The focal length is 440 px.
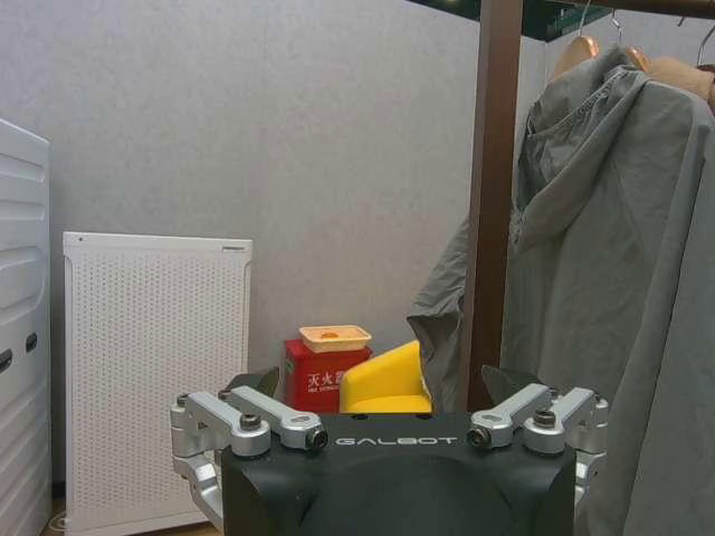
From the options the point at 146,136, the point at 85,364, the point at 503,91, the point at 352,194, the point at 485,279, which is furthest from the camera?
the point at 352,194

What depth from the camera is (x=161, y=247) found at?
1.419 metres

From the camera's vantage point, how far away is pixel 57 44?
1.554 meters

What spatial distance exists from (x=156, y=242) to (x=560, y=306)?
1.295 metres

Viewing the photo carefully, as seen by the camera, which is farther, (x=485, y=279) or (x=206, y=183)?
(x=206, y=183)

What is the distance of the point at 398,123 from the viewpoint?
2099 mm

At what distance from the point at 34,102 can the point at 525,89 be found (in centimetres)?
216.8

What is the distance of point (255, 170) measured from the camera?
187.2cm

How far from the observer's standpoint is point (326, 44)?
6.318 ft

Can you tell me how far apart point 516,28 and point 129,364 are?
1439 millimetres

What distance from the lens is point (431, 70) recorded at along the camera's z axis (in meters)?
2.135

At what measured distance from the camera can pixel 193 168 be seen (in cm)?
177.7

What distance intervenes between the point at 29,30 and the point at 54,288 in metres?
0.901

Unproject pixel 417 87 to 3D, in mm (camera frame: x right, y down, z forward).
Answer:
(275, -901, 2116)

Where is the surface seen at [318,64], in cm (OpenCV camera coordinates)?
(-18.0, -92.4, 192.4)

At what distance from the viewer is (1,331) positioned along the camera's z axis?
1.185 metres

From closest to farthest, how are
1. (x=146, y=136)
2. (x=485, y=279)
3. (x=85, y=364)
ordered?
(x=485, y=279)
(x=85, y=364)
(x=146, y=136)

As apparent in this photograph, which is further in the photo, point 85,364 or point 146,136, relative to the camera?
point 146,136

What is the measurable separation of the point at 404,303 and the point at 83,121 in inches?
61.13

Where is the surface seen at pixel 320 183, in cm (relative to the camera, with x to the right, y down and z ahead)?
(-18.0, -41.0, 198.8)

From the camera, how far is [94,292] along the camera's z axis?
4.489 feet

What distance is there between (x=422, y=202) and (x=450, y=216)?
0.578ft

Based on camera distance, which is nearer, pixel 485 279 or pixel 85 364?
pixel 485 279
